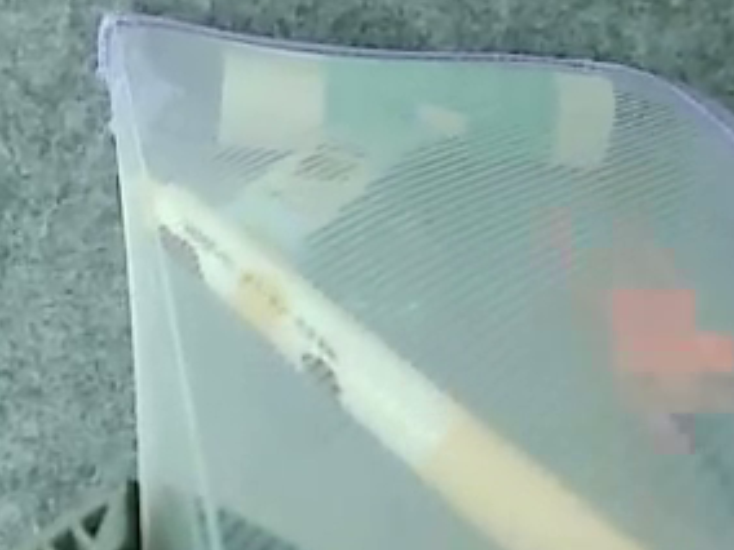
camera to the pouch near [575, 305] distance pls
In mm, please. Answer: 214
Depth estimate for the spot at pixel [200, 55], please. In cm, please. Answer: 25.3
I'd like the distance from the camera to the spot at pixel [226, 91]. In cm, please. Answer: 24.2
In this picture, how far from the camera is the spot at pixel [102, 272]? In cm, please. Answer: 26.0
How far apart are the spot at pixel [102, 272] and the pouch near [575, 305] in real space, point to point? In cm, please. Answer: 10.7
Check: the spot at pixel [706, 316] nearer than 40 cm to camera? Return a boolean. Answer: True
